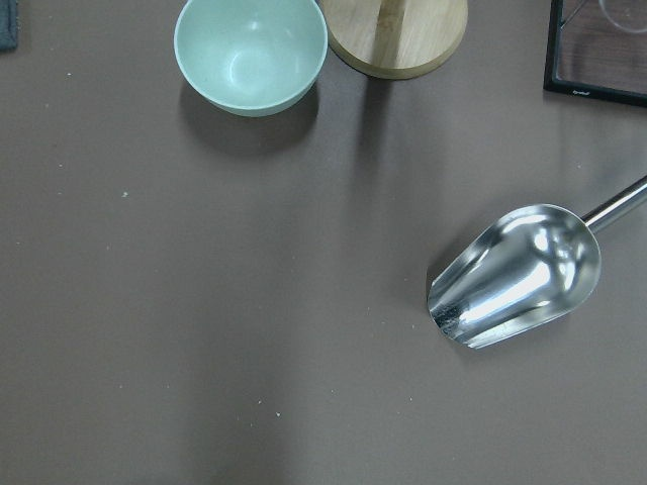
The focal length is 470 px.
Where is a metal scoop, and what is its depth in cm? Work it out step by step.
Pixel: (529, 270)
Opposite edges: (524, 209), (566, 314)
Span in pixels = sqrt((566 - 524)^2 + (314 - 209)^2) = 113 px
Physical span: about 9.6 cm
Depth = focal length * physical span / span in pixels = 470 * 9.6 / 113 = 39.9 cm
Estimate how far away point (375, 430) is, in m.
0.408
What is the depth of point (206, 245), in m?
0.435
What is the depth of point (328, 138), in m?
0.455
